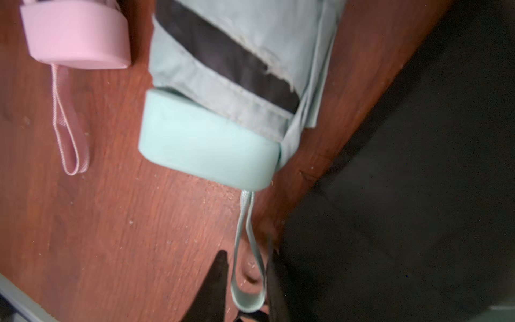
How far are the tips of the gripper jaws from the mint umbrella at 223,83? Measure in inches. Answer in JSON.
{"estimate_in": 3.3}
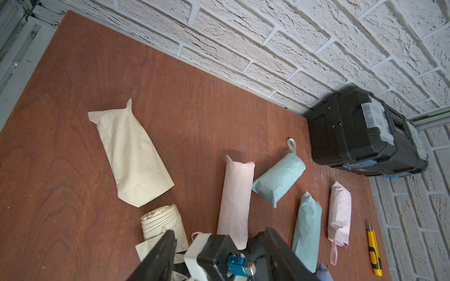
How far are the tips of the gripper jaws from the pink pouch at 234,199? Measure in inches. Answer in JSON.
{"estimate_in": 9.4}
